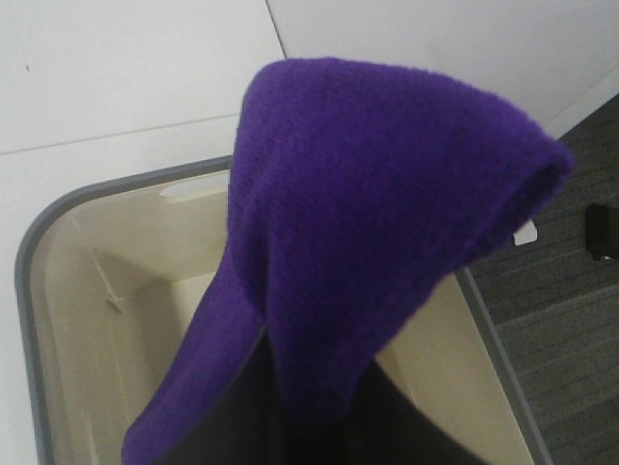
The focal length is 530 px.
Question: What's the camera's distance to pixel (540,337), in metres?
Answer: About 1.492 m.

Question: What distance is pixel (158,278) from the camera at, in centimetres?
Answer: About 46.7 cm.

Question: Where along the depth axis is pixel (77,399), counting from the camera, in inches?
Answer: About 13.1 in.

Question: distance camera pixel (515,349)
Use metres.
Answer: About 1.465 m.

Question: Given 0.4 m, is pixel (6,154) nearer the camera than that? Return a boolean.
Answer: False

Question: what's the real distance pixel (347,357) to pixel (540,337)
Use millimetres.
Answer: About 1564 mm.

